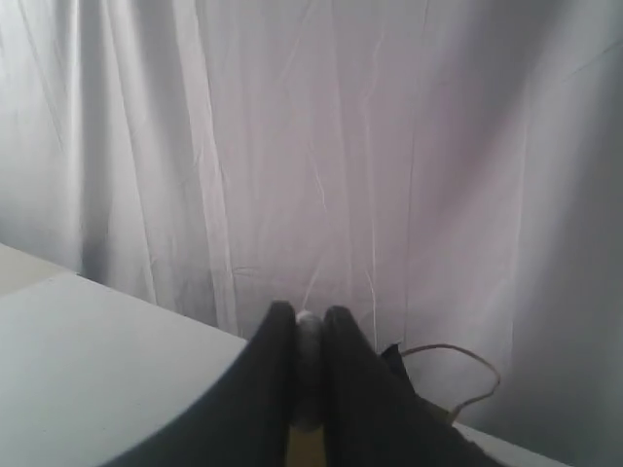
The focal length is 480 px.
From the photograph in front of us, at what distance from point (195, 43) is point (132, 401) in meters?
0.59

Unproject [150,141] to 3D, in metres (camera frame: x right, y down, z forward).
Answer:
(-0.336, -0.151, 1.013)

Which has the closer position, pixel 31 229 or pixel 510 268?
pixel 510 268

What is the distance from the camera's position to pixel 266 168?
0.85 m

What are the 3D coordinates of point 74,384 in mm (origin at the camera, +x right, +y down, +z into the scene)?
(-358, 260, 736)

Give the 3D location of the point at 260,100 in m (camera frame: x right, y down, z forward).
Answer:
(-0.084, -0.189, 0.802)

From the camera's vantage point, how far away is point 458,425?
0.65 metres

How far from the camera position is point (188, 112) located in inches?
36.01

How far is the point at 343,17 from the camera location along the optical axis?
0.67m

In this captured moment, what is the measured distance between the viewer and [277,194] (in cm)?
84.9

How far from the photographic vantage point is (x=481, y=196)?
0.63 metres

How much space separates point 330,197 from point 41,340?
1.879ft

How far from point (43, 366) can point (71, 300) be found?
0.24 meters

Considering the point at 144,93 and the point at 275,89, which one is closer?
the point at 275,89

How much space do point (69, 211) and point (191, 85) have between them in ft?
2.13

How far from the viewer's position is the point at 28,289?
105.3cm

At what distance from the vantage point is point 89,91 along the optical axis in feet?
3.54

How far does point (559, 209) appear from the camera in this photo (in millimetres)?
578

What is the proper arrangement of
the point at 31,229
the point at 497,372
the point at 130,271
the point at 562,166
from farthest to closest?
the point at 31,229, the point at 130,271, the point at 497,372, the point at 562,166

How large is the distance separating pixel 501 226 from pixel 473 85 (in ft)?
0.60

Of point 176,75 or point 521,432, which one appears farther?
point 176,75

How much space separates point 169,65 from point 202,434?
0.93 m

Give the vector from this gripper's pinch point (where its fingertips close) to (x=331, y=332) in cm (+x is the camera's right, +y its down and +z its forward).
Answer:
(0.5, -0.7, -1.9)

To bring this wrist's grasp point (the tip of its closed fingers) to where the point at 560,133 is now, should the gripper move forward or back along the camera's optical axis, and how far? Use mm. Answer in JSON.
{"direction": "forward", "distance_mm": 436}

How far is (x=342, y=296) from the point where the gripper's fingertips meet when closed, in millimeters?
738

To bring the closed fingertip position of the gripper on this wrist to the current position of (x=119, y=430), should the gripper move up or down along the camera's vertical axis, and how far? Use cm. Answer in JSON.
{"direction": "down", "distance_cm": 25.6}

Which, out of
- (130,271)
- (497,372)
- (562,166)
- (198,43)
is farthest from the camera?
(130,271)
